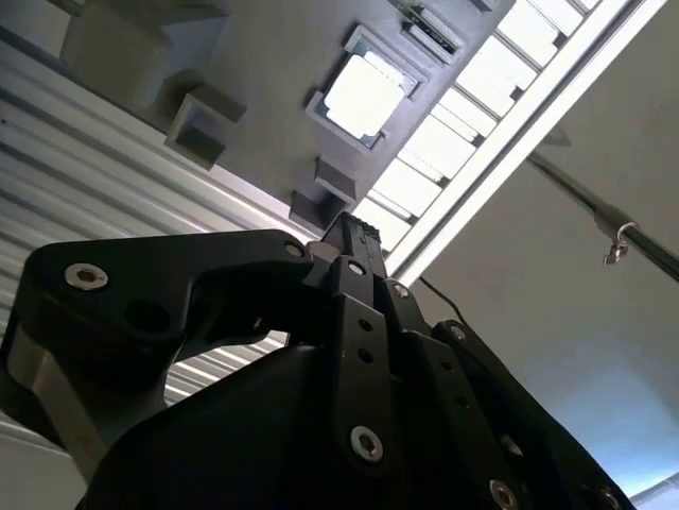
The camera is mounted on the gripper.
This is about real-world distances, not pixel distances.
1. What's the as-the-crow-flies distance from pixel 607,134 to pixel 482,239? Tell me briefly.
Looks like 0.43 meters.
2. How far off is pixel 607,134 from whoever took this picture? Tell me briefly.
About 1.12 meters from the camera.
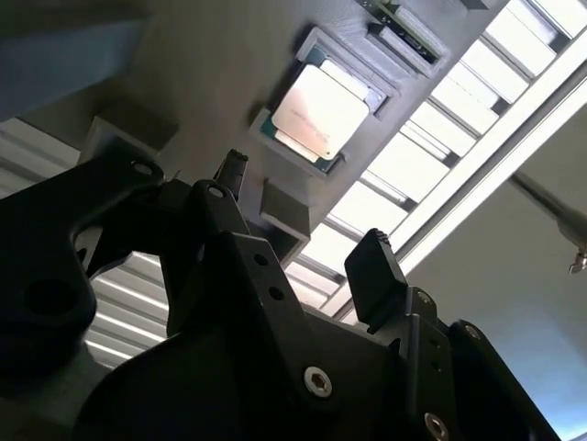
3. What's the as-the-crow-flies distance from pixel 49,71 to pixel 133,163? Tell me briefly.
Looks like 0.04 meters.
4. How far off is pixel 356,83 from whoever took this picture? Tell me briefly.
About 0.19 meters from the camera.
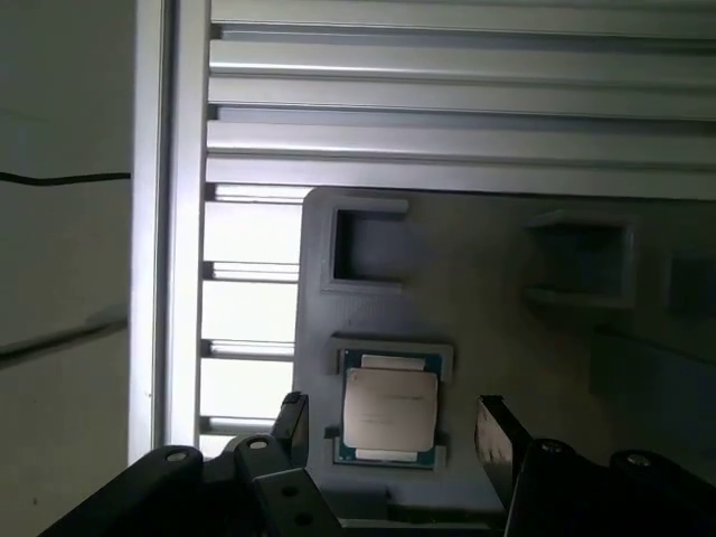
5. What's the as-the-crow-flies distance from pixel 26,413 to pixel 651,439? Tell me briefly.
Looks like 1.29 meters.
6. How far off is pixel 54,55 from whoever took this picture? Tell me briefly.
About 1.03 meters from the camera.
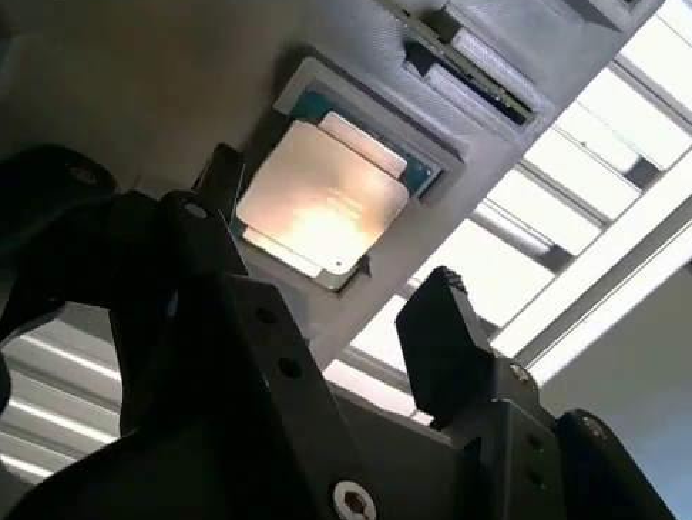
7. What's the as-the-crow-flies distance from pixel 219,0 to pixel 491,224? Tell me briefly.
Looks like 0.11 meters.
8. How far off is pixel 350,138 from whoever took this picture? Tell me briefly.
About 0.16 meters from the camera.
